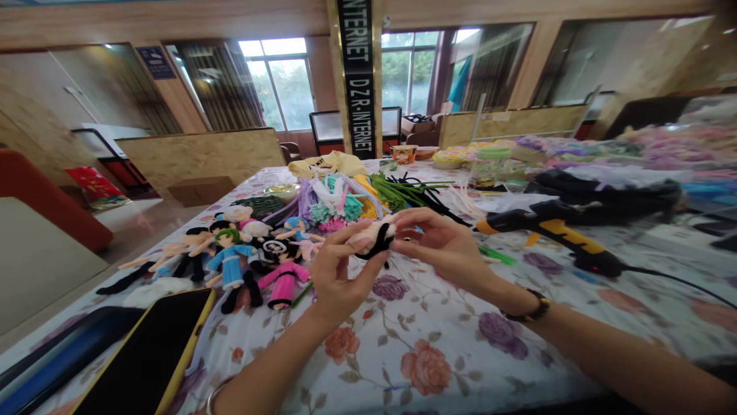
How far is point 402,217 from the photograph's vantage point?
202 mm

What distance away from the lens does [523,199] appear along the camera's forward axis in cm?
44.5

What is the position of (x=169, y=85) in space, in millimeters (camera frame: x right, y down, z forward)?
(-1916, -1554, 1756)

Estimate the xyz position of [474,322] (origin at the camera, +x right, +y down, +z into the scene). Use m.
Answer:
(0.125, 0.183, 0.246)

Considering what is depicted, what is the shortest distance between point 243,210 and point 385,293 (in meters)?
0.314

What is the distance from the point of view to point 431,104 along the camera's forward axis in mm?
3952

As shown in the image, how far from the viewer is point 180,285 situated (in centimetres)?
28.8

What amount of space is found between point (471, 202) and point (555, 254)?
0.230m

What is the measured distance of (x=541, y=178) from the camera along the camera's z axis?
490mm

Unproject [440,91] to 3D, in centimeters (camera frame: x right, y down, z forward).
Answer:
(127.5, -275.1, 371.1)

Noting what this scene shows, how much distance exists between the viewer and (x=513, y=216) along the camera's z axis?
0.350m

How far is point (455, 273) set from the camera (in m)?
0.188

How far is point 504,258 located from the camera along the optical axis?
34.8cm

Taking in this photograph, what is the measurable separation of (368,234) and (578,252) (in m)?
0.342

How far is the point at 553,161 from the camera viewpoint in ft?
2.452

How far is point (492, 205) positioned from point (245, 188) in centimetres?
87.9
